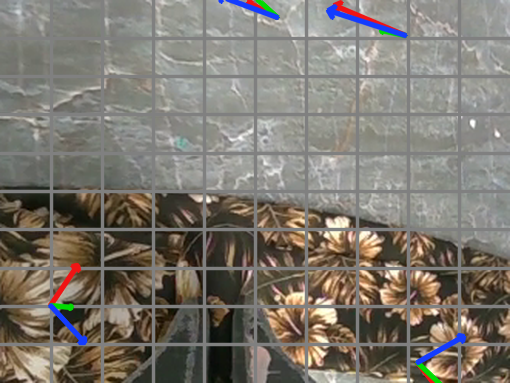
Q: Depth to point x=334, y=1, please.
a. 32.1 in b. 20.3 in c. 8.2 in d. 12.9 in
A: c. 8.2 in
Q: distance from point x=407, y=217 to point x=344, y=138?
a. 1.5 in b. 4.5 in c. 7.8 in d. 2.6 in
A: a. 1.5 in
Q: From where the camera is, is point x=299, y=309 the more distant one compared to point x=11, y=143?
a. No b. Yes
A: b. Yes
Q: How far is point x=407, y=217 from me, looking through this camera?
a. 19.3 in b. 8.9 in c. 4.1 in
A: b. 8.9 in
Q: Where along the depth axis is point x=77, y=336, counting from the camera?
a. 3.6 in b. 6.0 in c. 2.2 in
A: b. 6.0 in
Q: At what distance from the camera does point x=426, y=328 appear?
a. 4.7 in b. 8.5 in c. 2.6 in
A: b. 8.5 in
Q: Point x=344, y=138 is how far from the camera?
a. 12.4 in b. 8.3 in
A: b. 8.3 in
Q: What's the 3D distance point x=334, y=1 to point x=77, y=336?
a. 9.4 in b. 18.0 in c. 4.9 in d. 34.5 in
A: c. 4.9 in
